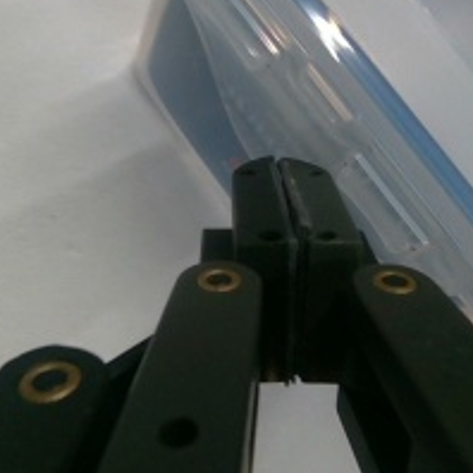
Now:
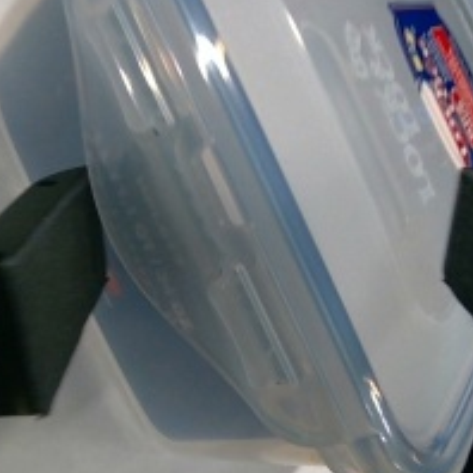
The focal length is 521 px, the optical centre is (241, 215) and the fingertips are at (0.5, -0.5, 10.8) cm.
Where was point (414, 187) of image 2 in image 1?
out of view
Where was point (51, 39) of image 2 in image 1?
[181, 26]
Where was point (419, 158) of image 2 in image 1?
out of view
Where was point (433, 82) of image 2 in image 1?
out of view
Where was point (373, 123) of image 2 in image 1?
[472, 8]
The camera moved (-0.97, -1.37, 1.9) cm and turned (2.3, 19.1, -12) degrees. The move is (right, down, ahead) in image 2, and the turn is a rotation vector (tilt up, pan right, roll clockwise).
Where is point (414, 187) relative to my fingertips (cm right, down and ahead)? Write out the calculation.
In image 1: out of view, so can't triangulate
Estimated depth ~ 11.2 cm
Right of the camera = (x - centre x) * depth / focal length = (414 - 241) * 11.2 / 521 = 3.7 cm
Down from the camera = (y - centre y) * depth / focal length = (187 - 215) * 11.2 / 521 = -0.6 cm
From the fingertips = (right, down, depth) - fingertips = (3.7, -0.6, 11.2) - (0.5, -0.5, 10.8) = (3.2, -0.1, 0.4) cm
Would the fingertips close on that exact spot? maybe
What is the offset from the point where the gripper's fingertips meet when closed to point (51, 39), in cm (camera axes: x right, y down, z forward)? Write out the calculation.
In image 1: (181, 26)
Lens distortion: small
Corrected for the turn = (181, 26) rotated by (-2.3, -19.1, 12) degrees = (38, 6)
Parallax in y = 6 - 39 = -33 px
Pixels from centre = 6 - 215 = -209 px
Depth = (focal length * move down - pixels from centre * move ahead) / parallax = (521 * (-1.37) - (-209) * 1.9) / (-33) = (-713.77 - (-397.1)) / (-33) = -316.67 / (-33) = 9.6 cm
Right of the camera = (x - centre x) * depth / focal length = (51 - 241) * 9.6 / 521 = -3.5 cm
Down from the camera = (y - centre y) * depth / focal length = (39 - 215) * 9.6 / 521 = -3.2 cm
From the fingertips = (right, down, depth) - fingertips = (-3.5, -3.2, 9.6) - (0.5, -0.5, 10.8) = (-4.0, -2.7, -1.2) cm
Would the fingertips close on that exact spot? no
